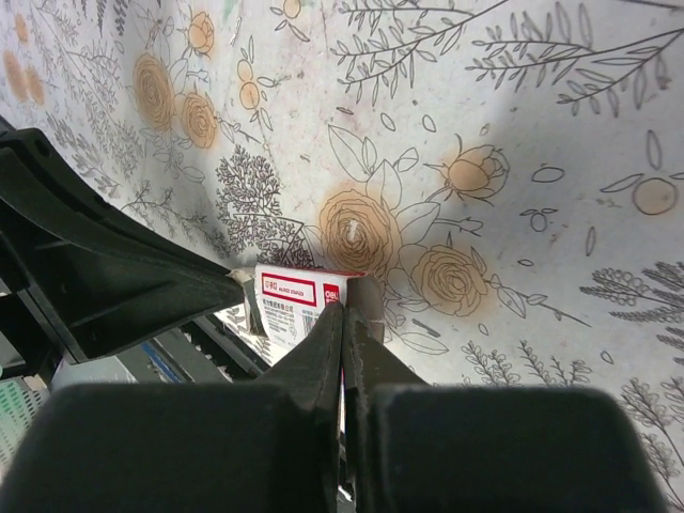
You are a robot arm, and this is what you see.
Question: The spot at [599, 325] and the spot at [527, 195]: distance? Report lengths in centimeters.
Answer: The real-world distance between the spot at [599, 325] and the spot at [527, 195] is approximately 4.3 cm.

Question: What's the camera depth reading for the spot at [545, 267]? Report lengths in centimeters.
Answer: The estimated depth of the spot at [545, 267] from the camera is 12.5 cm.

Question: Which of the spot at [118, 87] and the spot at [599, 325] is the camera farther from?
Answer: Of the pair the spot at [118, 87] and the spot at [599, 325], the one farther out is the spot at [118, 87].

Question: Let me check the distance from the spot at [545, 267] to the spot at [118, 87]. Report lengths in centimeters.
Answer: The straight-line distance between the spot at [545, 267] and the spot at [118, 87] is 25.2 cm.

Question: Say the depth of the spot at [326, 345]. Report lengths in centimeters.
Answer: The spot at [326, 345] appears at a camera distance of 10.1 cm.

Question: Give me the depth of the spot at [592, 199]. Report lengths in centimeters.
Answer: The camera sees the spot at [592, 199] at a depth of 11.1 cm.

